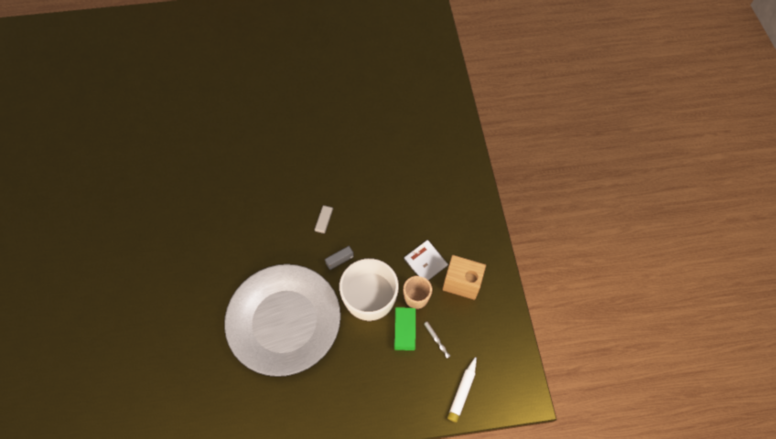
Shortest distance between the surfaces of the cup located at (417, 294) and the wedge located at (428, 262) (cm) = 1.3
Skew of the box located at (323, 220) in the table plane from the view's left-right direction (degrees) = 76
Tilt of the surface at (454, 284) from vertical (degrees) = 1
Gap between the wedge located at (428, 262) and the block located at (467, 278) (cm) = 0.7
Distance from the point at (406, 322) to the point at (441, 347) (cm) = 7.5
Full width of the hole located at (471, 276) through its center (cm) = 2.3
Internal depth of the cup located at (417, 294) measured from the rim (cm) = 4.3
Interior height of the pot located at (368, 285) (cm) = 4.9
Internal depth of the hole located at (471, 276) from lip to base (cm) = 1.4
